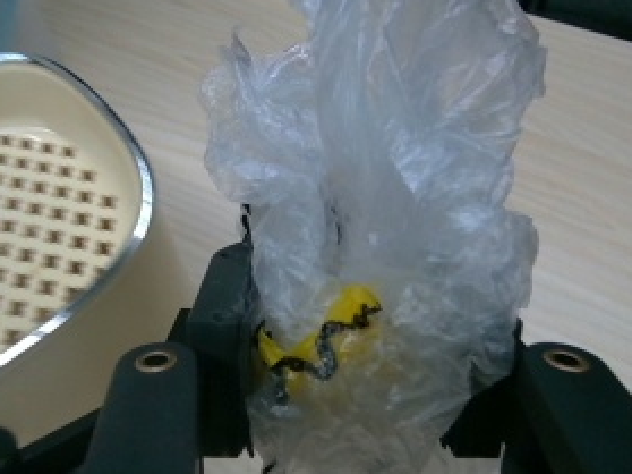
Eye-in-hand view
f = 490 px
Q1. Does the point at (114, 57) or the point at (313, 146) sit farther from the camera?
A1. point at (114, 57)

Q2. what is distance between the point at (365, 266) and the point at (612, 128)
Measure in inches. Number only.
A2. 14

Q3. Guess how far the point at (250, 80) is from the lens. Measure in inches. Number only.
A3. 3

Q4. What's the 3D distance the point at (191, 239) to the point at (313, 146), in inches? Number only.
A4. 9

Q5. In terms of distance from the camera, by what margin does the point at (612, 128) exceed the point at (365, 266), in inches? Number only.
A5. 11

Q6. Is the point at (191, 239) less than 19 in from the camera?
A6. yes

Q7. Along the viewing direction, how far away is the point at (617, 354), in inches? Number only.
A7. 11

